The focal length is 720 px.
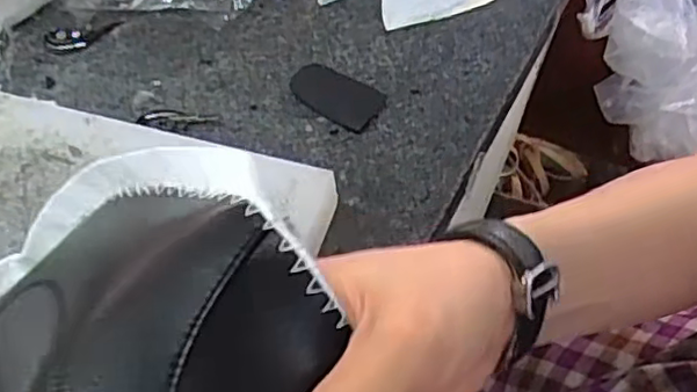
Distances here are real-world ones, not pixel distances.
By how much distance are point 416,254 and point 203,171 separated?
7.0cm

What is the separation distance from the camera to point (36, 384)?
18.9 cm

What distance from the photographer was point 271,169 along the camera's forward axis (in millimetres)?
323

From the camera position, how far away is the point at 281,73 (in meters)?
0.40

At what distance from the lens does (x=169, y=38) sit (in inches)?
16.32

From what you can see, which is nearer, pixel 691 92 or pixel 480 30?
pixel 480 30

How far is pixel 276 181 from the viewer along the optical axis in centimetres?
32.0

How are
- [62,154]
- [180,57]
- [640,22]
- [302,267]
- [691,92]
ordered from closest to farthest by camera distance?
1. [302,267]
2. [62,154]
3. [180,57]
4. [640,22]
5. [691,92]

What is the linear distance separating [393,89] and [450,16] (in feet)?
0.22

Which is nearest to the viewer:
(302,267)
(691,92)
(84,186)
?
(302,267)

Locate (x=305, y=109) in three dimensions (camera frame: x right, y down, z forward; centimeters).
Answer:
(-2.2, -4.5, 37.8)

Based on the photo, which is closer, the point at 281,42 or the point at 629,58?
the point at 281,42

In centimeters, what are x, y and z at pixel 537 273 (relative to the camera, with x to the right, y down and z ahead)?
(6.1, 2.5, 22.7)

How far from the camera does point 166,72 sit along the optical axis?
399mm

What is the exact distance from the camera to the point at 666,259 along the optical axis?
1.012ft

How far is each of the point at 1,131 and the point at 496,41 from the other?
25.4 cm

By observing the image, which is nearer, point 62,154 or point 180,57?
point 62,154

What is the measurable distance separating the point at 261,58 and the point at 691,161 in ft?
0.76

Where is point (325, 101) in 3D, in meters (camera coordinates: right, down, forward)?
(-0.012, -0.049, 0.378)

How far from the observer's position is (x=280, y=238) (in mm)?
193

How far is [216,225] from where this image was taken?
20.4 centimetres

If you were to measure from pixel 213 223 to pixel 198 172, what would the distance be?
0.081 feet

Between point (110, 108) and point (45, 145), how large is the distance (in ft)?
0.18
